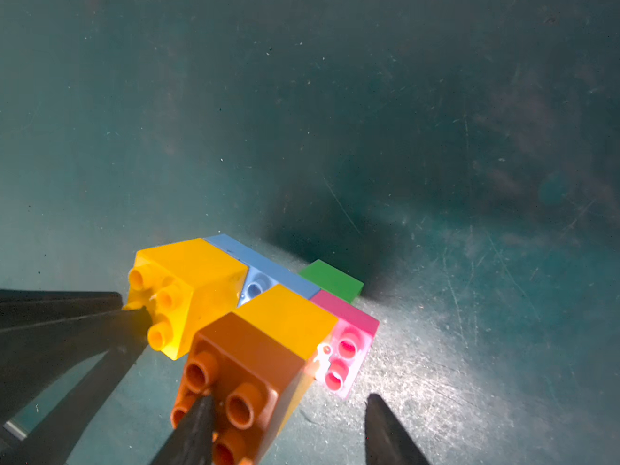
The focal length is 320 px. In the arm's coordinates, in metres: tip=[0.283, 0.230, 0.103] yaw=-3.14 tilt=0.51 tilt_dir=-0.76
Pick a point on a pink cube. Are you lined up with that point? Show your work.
Pink cube: pixel (344, 349)
Where the gripper would land: (281, 417)
Error right in the image ~ 0.013 m
Error up in the image ~ 0.008 m
Image right, in the arm's axes = (cos(yaw), sin(yaw)) = (cos(-3.14), sin(-3.14)) = (-1.000, -0.002)
Image up, in the arm's axes = (-sin(yaw), cos(yaw)) = (0.002, -1.000)
Move = error right * image right + error up * image up = 0.013 * (-1.000, -0.002) + 0.008 * (0.002, -1.000) = (-0.013, -0.008) m
New position = tip + move = (0.283, 0.230) + (-0.013, -0.008) = (0.270, 0.222) m
Distance to move = sqrt((-0.013)**2 + (-0.008)**2) = 0.015 m
Lined up (within 0.02 m)? 0.015 < 0.02, so yes
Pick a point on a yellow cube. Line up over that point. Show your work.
Yellow cube: pixel (185, 277)
Where the gripper would land: (281, 417)
Error right in the image ~ -0.041 m
Error up in the image ~ 0.035 m
Image right, in the arm's axes = (cos(yaw), sin(yaw)) = (cos(-3.14), sin(-3.14)) = (-1.000, -0.002)
Image up, in the arm's axes = (-sin(yaw), cos(yaw)) = (0.002, -1.000)
Move = error right * image right + error up * image up = -0.041 * (-1.000, -0.002) + 0.035 * (0.002, -1.000) = (0.041, -0.035) m
New position = tip + move = (0.283, 0.230) + (0.041, -0.035) = (0.324, 0.195) m
Distance to move = sqrt(0.041**2 + (-0.035)**2) = 0.054 m
Lined up before moving (within 0.02 m)? 0.054 >= 0.02, so no
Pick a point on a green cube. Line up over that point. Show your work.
Green cube: pixel (319, 273)
Where the gripper would land: (281, 417)
Error right in the image ~ -0.009 m, after correcting for the viewing angle (in raw pixels, the point is right of the landing spot)
Error up in the image ~ 0.025 m
Image right, in the arm's axes = (cos(yaw), sin(yaw)) = (cos(-3.14), sin(-3.14)) = (-1.000, -0.002)
Image up, in the arm's axes = (-sin(yaw), cos(yaw)) = (0.002, -1.000)
Move = error right * image right + error up * image up = -0.009 * (-1.000, -0.002) + 0.025 * (0.002, -1.000) = (0.009, -0.025) m
New position = tip + move = (0.283, 0.230) + (0.009, -0.025) = (0.292, 0.205) m
Distance to move = sqrt(0.009**2 + (-0.025)**2) = 0.027 m
Lined up before moving (within 0.02 m)? 0.027 >= 0.02, so no
